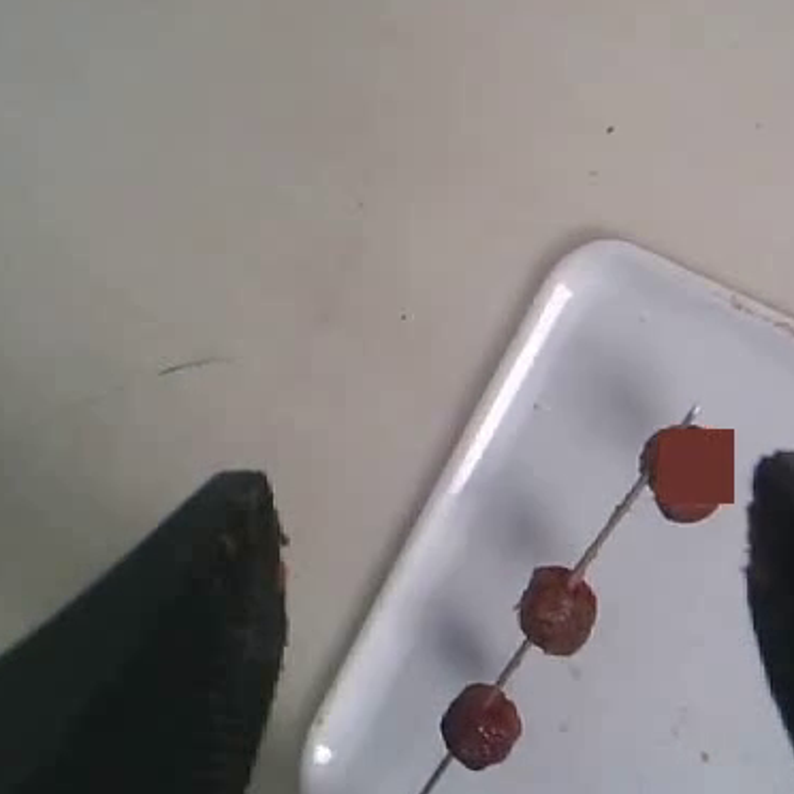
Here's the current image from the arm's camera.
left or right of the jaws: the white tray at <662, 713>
right
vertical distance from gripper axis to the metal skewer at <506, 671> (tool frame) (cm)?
down 19.9
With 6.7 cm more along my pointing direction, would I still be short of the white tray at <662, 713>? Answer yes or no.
Yes
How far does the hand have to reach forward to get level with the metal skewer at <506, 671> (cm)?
19.9
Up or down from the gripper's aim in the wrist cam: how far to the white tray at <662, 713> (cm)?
down 18.8
